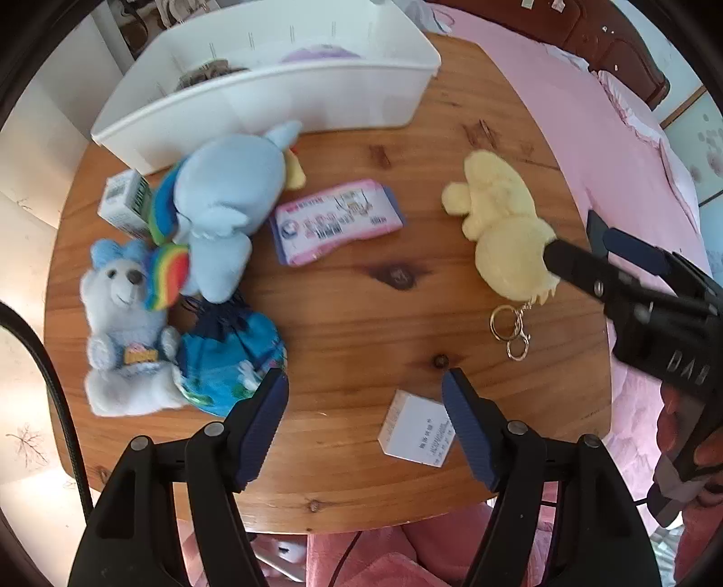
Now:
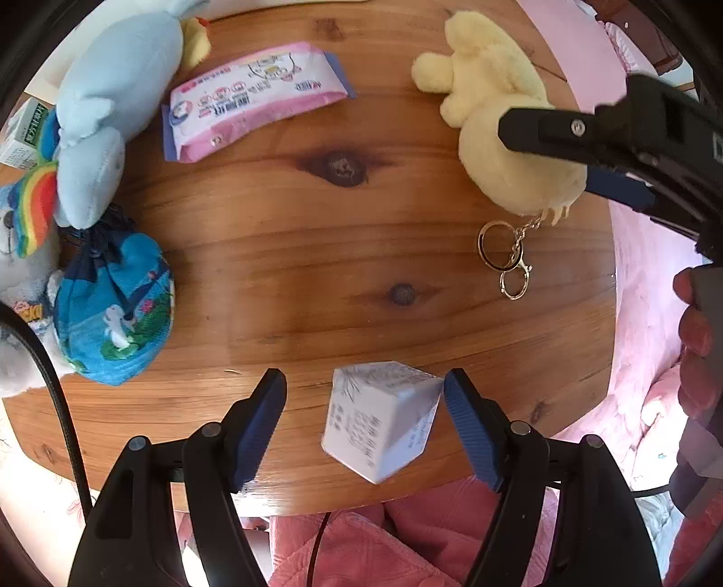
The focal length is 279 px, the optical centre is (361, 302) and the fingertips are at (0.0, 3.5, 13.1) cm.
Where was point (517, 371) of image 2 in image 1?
[525, 412]
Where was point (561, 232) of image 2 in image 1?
[552, 303]
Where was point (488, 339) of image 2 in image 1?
[501, 389]
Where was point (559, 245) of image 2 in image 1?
[553, 317]
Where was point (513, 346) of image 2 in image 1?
[520, 394]
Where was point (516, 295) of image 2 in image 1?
[519, 357]
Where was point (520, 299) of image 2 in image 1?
[523, 359]
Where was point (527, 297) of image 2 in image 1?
[529, 357]
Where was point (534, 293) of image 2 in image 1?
[535, 354]
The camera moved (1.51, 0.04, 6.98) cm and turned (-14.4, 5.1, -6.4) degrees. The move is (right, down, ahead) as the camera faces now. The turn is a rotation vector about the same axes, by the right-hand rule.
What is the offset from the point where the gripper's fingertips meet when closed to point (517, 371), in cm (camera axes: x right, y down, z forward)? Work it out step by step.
Match in image 1: (525, 412)
Lens distortion: too large to triangulate
Estimated depth ≈ 14.2 cm
Right of the camera ≈ 9.2 cm
Down from the camera ≈ 4.1 cm
Offset = (right, down, depth) - fingertips = (9.2, 4.1, 14.2) - (0.0, 3.5, 13.1) = (9.2, 0.6, 1.1) cm
Between the fingers? no
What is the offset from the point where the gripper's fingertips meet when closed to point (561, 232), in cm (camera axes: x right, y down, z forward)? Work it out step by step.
Match in image 1: (552, 303)
Lens distortion: too large to triangulate
Estimated depth ≈ 13.8 cm
Right of the camera ≈ 12.6 cm
Down from the camera ≈ -4.4 cm
Offset = (right, down, depth) - fingertips = (12.6, -4.4, 13.8) - (0.0, 3.5, 13.1) = (12.6, -7.9, 0.7) cm
Between the fingers? no
